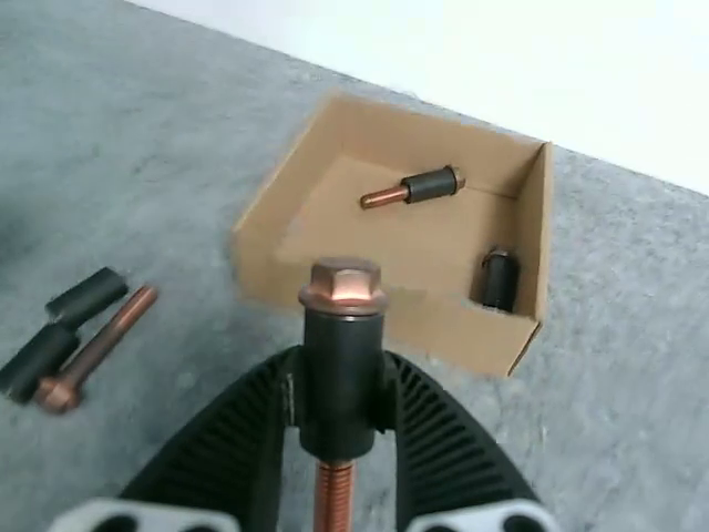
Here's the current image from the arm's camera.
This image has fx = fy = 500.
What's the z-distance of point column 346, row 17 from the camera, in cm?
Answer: Close to 43.1 centimeters.
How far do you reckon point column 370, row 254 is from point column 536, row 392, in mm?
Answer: About 122 millimeters.
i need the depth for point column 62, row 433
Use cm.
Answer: About 21.8 centimeters from the camera.
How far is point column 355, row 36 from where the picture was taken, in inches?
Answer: Roughly 17.2 inches.
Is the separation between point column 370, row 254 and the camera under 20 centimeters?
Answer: no
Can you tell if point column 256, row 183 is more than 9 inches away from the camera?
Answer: yes
